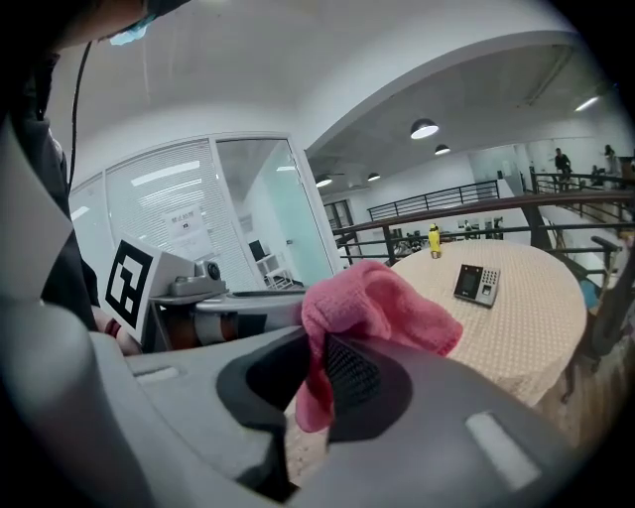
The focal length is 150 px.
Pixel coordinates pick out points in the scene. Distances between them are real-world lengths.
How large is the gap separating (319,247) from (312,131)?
5.457ft

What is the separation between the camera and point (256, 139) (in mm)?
1546

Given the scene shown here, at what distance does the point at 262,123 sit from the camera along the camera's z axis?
1.543 m

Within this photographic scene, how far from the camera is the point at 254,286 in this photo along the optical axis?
4.977 ft

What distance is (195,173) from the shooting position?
3.783ft

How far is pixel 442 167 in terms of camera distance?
4.695 metres

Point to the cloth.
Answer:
(373,308)

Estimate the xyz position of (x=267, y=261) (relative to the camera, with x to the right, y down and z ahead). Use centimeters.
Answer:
(-135.3, 21.0, 387.9)

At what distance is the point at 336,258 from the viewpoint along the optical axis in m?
2.191

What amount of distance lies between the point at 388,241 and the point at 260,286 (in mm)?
1541

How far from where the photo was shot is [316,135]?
1.701 meters

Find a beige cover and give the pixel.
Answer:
(541, 318)

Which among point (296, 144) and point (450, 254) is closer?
point (450, 254)

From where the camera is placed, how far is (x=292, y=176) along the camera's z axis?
6.565ft

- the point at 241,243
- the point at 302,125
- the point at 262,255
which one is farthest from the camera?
the point at 262,255

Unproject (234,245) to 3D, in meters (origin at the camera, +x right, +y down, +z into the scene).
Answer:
(-0.847, -0.082, 1.406)

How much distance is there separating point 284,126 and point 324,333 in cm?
252.0

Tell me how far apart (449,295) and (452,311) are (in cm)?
10.7

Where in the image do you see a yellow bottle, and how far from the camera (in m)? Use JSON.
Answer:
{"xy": [435, 240], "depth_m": 0.818}

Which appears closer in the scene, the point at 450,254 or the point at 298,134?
the point at 450,254
